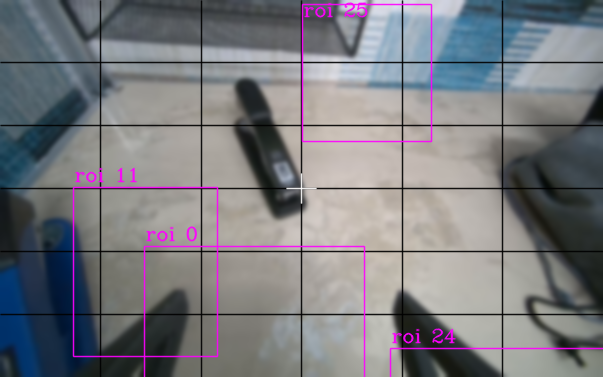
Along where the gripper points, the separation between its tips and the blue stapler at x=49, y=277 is 41 mm.
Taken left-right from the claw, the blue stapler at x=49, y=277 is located 168 mm to the left.
